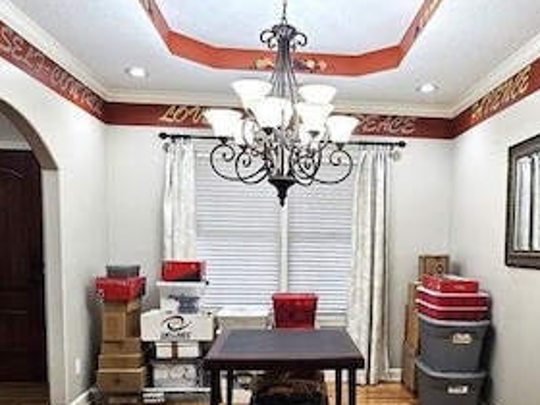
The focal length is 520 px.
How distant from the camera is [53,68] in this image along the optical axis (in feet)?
12.8

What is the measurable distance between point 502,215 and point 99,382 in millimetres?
3327

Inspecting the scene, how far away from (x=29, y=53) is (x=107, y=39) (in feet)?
1.49

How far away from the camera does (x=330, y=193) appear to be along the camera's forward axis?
15.9ft

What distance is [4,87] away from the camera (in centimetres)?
327

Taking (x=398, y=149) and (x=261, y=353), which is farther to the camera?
(x=398, y=149)

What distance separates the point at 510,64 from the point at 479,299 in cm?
163

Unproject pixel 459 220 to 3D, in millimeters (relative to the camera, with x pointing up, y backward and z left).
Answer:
(-180, -4516, -1709)

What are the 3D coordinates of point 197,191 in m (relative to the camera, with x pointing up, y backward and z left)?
(0.05, -4.87, 0.60)

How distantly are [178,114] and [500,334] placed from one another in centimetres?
323

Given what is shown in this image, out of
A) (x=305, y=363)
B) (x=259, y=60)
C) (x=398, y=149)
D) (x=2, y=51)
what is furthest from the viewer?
(x=398, y=149)

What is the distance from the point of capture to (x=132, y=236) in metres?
4.85

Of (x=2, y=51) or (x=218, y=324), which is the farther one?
(x=218, y=324)

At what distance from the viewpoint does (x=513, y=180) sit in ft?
11.2

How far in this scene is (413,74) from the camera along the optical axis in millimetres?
3980

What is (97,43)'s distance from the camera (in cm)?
375

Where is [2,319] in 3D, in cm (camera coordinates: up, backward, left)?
(-112, -506, 241)

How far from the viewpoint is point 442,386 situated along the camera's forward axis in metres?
3.59

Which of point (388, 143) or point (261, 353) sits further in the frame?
point (388, 143)

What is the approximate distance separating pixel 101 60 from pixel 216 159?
3.87 feet

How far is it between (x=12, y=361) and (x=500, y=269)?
4.38 meters

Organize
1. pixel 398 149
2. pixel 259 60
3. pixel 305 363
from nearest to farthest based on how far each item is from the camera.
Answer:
pixel 305 363
pixel 259 60
pixel 398 149

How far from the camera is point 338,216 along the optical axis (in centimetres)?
485
